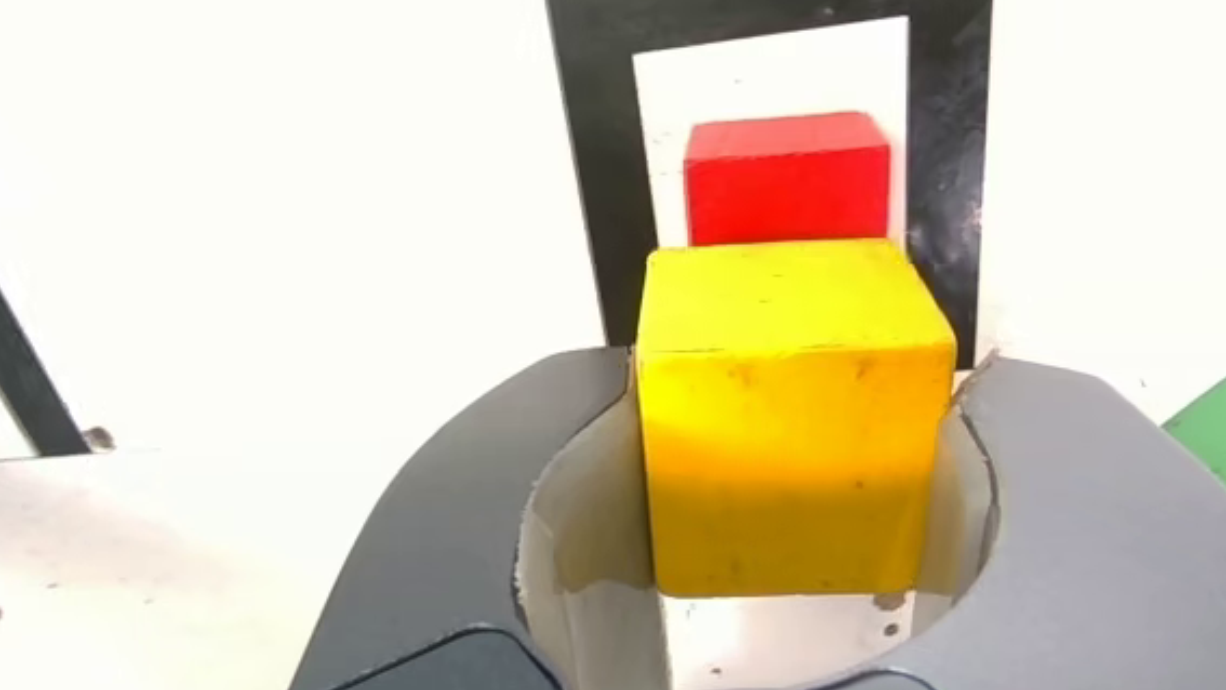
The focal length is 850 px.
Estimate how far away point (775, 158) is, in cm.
16.3
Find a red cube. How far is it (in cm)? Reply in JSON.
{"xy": [783, 178], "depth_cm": 16.4}
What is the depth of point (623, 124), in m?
0.201
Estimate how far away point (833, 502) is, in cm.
10.6
